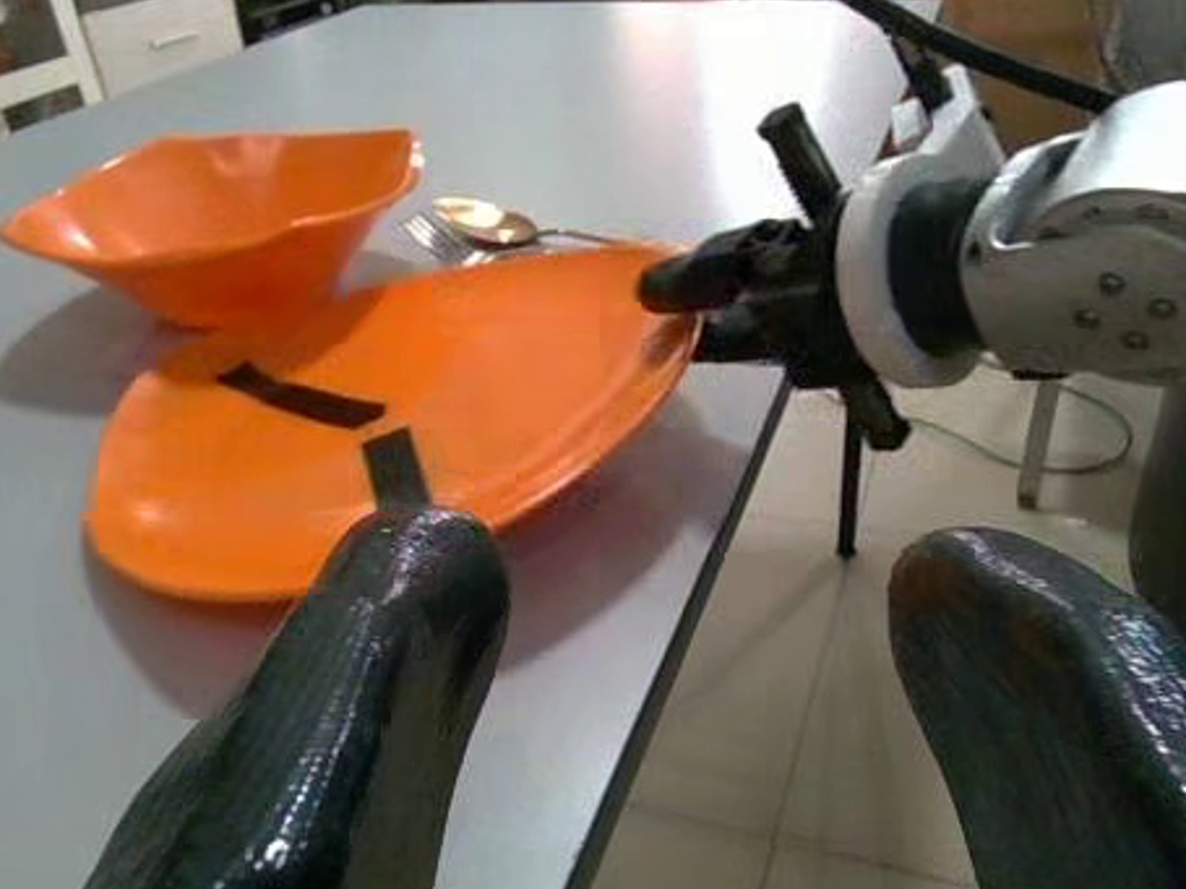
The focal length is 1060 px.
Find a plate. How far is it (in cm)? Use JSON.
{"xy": [462, 389], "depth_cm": 39.7}
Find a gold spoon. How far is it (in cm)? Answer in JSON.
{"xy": [486, 222], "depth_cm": 54.4}
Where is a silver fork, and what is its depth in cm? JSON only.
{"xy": [423, 228], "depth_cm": 55.9}
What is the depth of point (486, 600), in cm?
9.6
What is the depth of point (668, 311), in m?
0.356
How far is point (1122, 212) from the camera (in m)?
0.224
